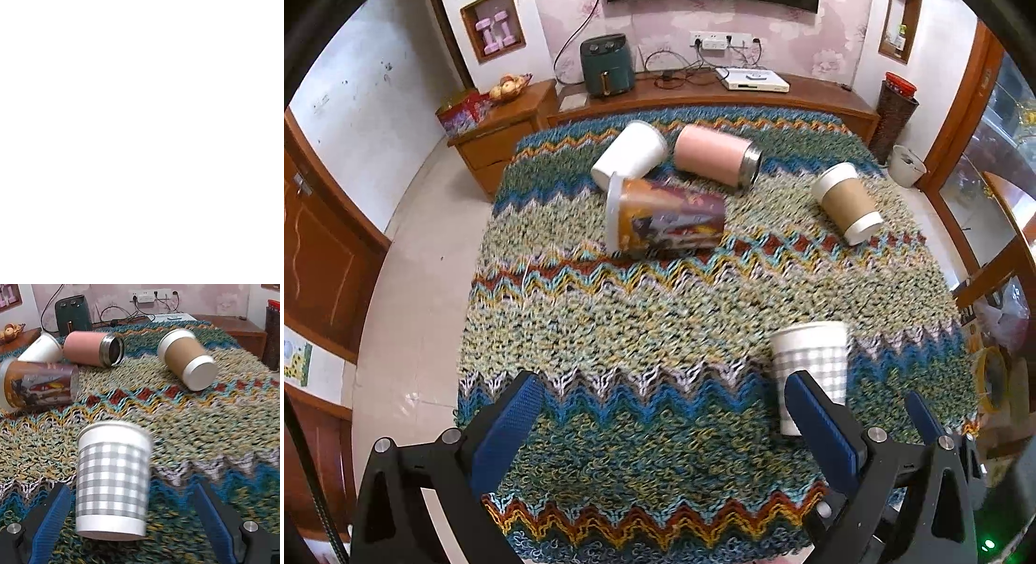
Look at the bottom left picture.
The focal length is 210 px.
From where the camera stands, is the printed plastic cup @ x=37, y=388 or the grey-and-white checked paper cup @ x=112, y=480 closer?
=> The grey-and-white checked paper cup is closest.
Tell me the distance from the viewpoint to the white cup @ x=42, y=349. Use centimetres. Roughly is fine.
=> 35 cm, roughly.
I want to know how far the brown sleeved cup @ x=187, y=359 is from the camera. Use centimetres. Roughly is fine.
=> Looks like 27 cm.
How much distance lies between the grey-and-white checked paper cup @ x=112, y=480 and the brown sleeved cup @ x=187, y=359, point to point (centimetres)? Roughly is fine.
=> Somewhere around 20 cm.
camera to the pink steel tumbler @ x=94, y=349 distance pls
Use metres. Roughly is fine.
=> Its depth is about 0.33 m.
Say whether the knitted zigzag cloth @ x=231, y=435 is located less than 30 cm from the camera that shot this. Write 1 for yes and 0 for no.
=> 1
